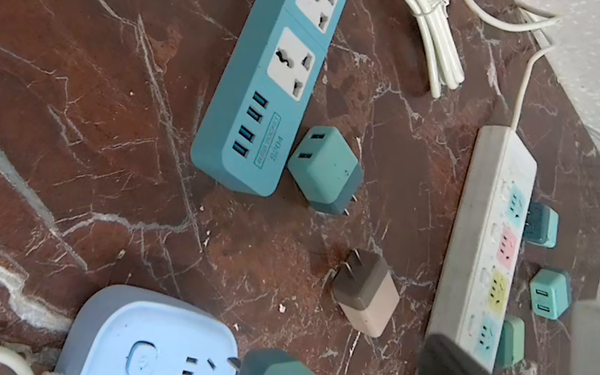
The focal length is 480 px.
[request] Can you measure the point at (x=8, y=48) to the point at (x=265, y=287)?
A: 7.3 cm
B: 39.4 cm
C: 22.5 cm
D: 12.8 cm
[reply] C
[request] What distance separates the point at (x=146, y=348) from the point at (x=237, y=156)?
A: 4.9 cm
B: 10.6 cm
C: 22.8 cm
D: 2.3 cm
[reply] B
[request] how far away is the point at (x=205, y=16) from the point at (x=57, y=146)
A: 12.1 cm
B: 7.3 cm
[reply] A
